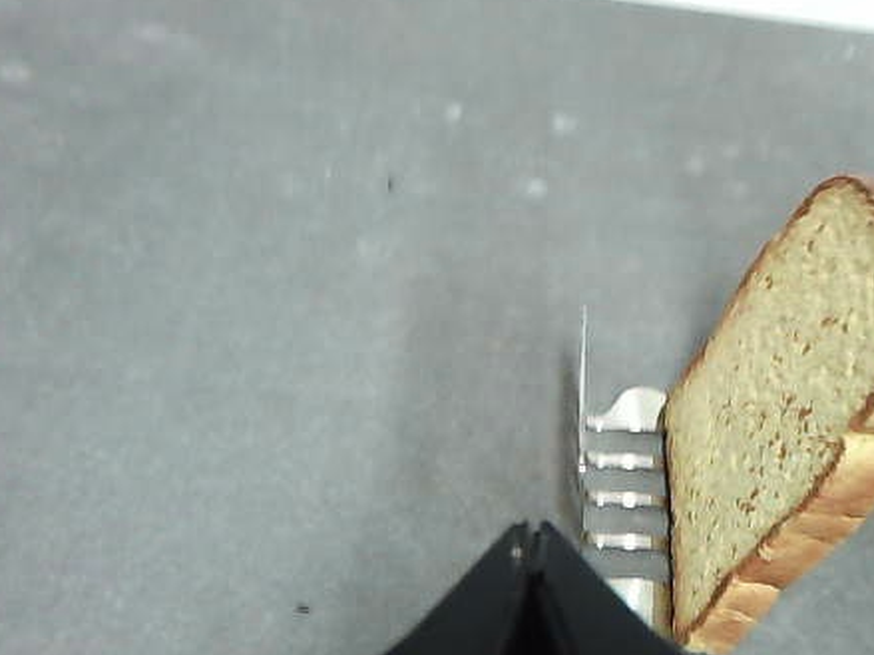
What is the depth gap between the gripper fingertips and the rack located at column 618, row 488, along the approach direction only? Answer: Looks like 19.5 cm.
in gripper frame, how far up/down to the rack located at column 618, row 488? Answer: Move 9.3 cm down.
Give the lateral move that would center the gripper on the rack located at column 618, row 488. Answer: About 3.4 cm right, I think.
